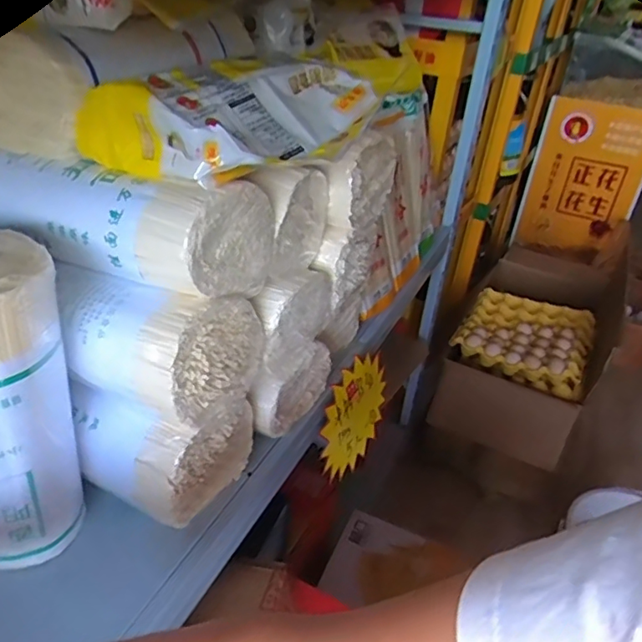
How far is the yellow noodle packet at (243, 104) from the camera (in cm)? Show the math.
Edges: (77, 115), (397, 82)
Real size: about 27.7 cm
Size in pixels = sqrt((397 - 77)^2 + (115 - 82)^2) = 322 px
Focal length: about 550 px
Depth = focal length * real size / size in pixels = 550 * 27.7 / 322 = 47.3 cm
